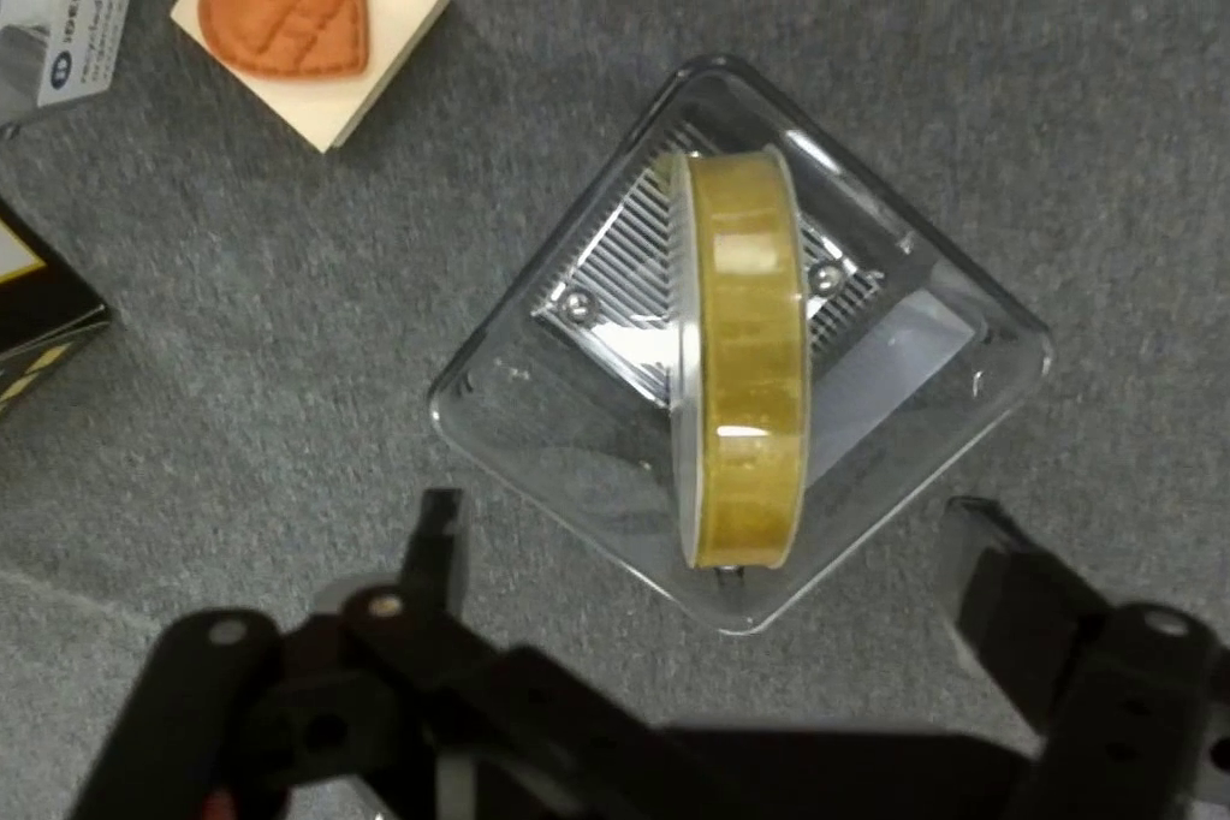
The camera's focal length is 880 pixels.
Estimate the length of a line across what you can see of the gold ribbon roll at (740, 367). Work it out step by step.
Real size ≈ 8.6 cm
Edges: (740, 153), (740, 566)
Size in pixels = 566 - 153 = 413 px
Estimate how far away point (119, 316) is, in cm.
28.8
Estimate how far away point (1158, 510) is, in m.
0.272
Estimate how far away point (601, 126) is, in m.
0.246
